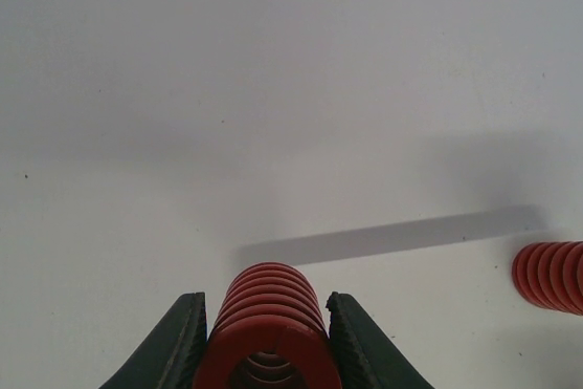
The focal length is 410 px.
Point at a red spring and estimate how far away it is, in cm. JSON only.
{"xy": [266, 368], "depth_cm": 8.7}
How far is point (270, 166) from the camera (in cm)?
21.3
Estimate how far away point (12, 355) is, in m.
0.200
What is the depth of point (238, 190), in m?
0.211
